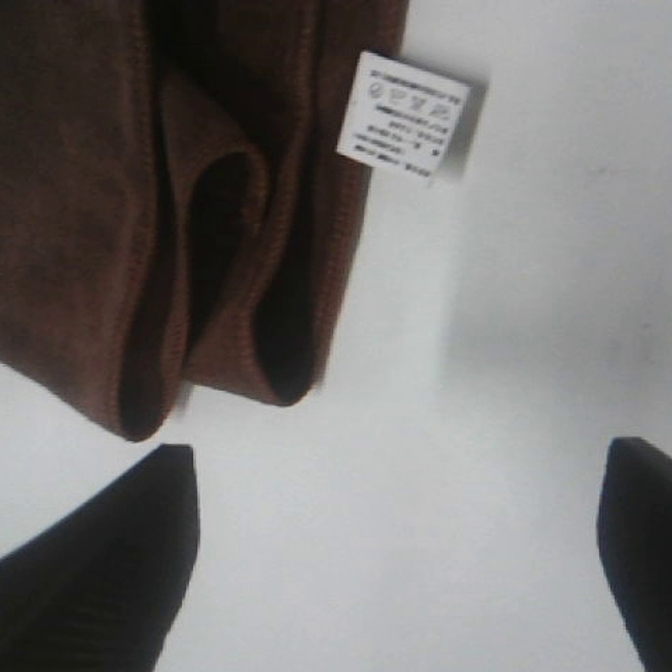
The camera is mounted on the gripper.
Distance from the claw tips to the label is estimated at ten centimetres.
